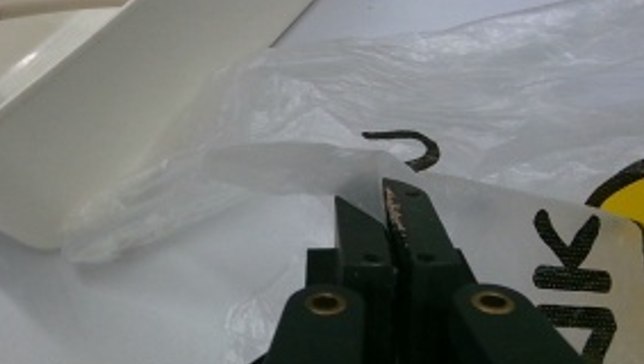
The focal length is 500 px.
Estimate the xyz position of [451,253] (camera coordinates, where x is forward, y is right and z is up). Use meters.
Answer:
(0.081, 0.021, -0.012)

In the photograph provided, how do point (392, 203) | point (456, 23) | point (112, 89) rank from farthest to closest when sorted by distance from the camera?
point (456, 23), point (112, 89), point (392, 203)

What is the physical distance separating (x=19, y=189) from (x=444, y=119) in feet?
0.658

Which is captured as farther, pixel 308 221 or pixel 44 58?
pixel 44 58

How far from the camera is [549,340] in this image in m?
0.061

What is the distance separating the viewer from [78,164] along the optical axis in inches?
9.12

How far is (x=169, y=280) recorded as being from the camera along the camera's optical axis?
0.792 ft

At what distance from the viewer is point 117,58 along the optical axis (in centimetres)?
21.9

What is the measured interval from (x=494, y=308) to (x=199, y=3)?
0.721ft

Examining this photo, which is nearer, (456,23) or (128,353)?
(128,353)

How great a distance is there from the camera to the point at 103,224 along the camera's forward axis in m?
0.254

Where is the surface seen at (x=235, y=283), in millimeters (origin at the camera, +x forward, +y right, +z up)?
(233, -40, -47)

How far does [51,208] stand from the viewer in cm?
23.5

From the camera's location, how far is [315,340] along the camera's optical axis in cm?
6.3

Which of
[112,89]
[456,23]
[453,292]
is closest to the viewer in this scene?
[453,292]

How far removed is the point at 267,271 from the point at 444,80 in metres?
0.137

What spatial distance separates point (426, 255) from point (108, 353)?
19.8cm

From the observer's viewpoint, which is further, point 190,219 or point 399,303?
point 190,219

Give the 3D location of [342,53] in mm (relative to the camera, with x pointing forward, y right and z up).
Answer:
(294, 12, 77)

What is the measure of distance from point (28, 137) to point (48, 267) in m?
0.089

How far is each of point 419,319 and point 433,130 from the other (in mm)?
183

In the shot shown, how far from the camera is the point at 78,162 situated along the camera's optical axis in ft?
0.757

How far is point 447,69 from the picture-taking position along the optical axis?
0.882ft
